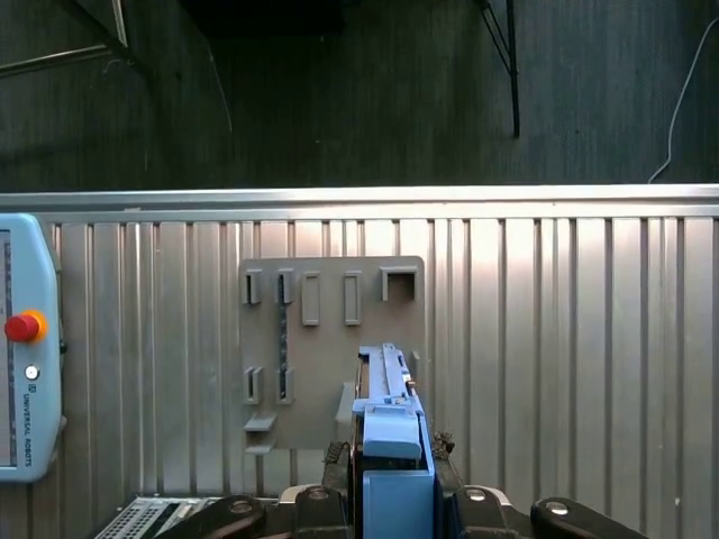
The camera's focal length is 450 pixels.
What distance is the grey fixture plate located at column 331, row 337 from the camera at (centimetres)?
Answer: The z-distance from the camera to the grey fixture plate located at column 331, row 337 is 49.4 centimeters.
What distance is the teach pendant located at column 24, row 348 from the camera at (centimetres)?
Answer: The z-distance from the camera to the teach pendant located at column 24, row 348 is 47.0 centimeters.
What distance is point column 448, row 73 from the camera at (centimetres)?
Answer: The z-distance from the camera to point column 448, row 73 is 125.8 centimeters.
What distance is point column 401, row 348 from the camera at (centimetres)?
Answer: The z-distance from the camera to point column 401, row 348 is 49.1 centimeters.
